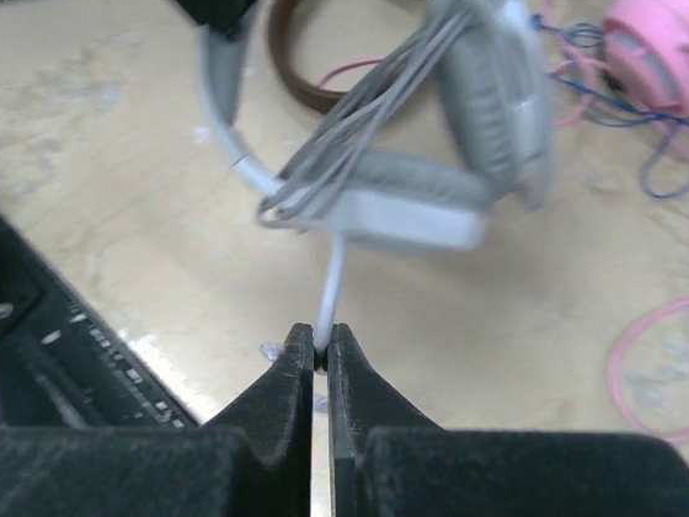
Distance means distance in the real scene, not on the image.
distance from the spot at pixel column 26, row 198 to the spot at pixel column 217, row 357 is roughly 247 mm
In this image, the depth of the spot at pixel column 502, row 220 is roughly 435 mm.
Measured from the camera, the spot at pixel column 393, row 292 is 431 mm away.
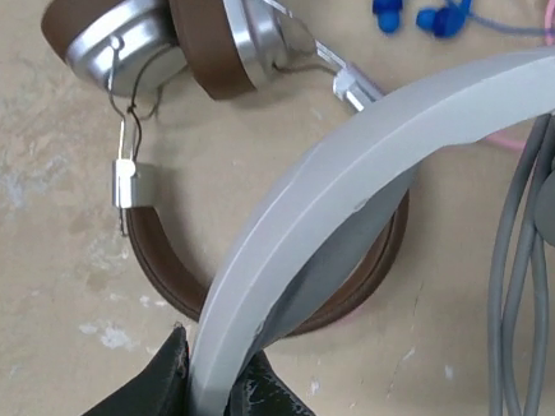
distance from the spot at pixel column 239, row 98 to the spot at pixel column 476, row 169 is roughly 137 mm
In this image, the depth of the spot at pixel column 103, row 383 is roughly 323 mm.
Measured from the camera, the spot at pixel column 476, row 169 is 294 mm away.
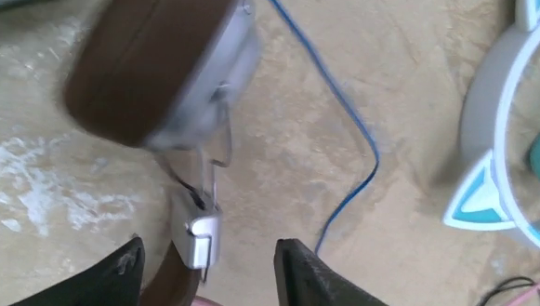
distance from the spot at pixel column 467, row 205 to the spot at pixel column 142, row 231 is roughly 188 mm
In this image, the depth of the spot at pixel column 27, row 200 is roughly 170 mm.
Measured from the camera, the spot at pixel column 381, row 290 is 273 mm away.
